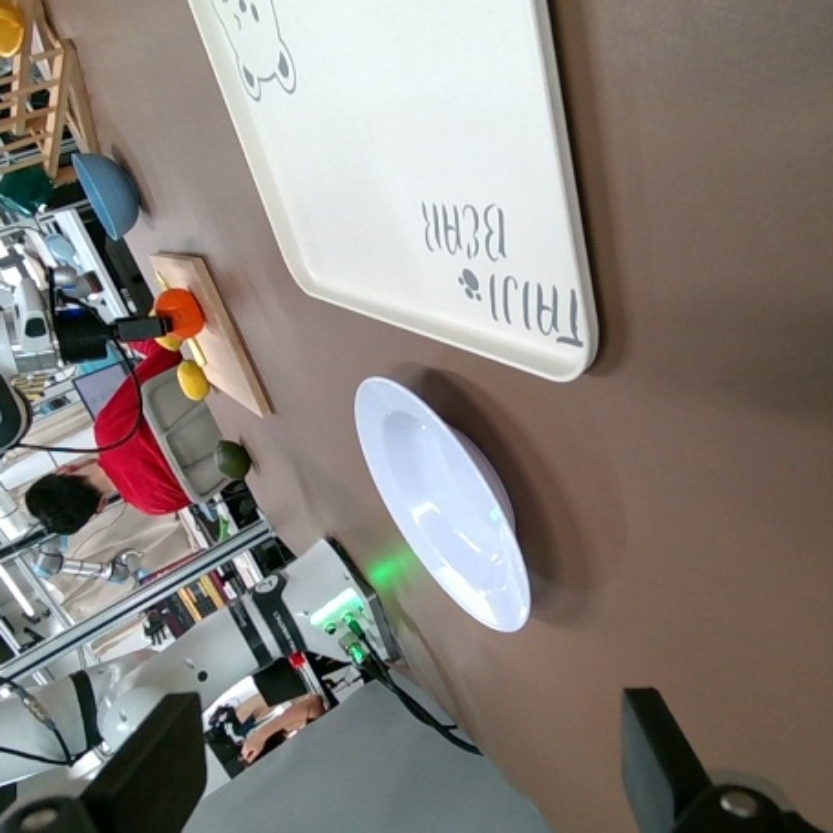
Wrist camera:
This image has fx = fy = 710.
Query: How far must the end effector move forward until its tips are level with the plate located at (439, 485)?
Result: 412 millimeters
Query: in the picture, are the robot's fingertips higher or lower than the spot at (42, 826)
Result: higher
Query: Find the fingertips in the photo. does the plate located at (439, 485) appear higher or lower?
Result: higher
